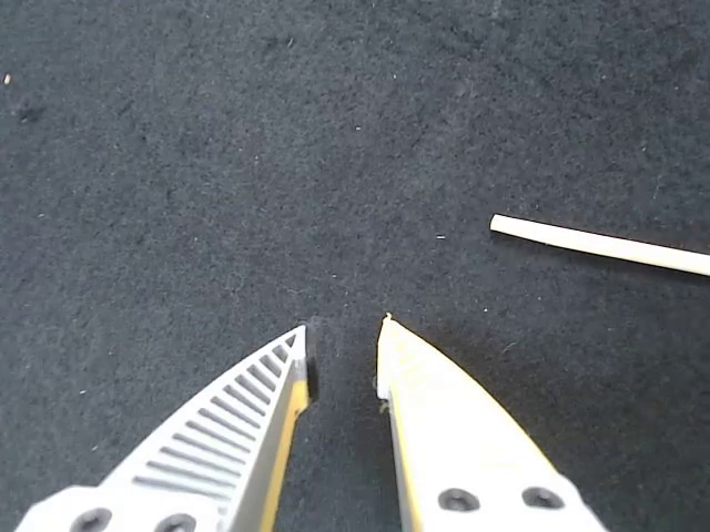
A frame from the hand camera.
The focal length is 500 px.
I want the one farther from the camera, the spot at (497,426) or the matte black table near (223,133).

The matte black table near (223,133)

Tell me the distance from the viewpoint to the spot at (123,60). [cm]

~16.9 cm

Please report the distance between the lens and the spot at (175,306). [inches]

~6.1 in

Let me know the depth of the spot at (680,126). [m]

~0.156 m

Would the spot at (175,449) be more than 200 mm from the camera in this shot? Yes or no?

No

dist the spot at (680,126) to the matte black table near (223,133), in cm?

~14.3 cm

